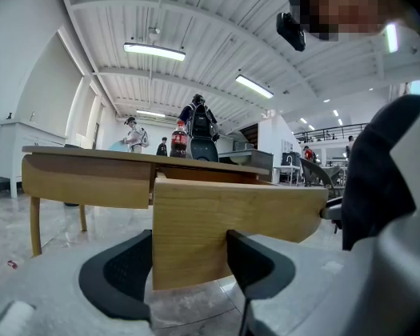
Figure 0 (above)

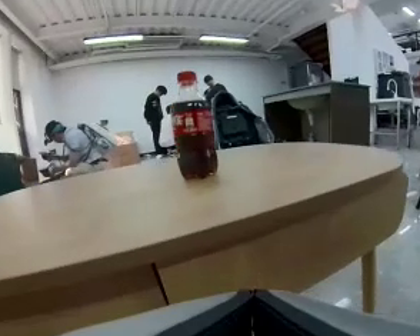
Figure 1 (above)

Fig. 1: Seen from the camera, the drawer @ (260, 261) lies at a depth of 19 cm.
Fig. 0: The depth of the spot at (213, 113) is 509 cm.
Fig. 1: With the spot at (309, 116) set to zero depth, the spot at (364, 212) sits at -141 cm.
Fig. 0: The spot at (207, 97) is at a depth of 389 cm.
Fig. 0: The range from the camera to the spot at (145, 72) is 242 cm.
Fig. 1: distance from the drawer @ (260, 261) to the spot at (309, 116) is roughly 173 cm
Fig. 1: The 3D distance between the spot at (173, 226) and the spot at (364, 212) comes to 24 cm.
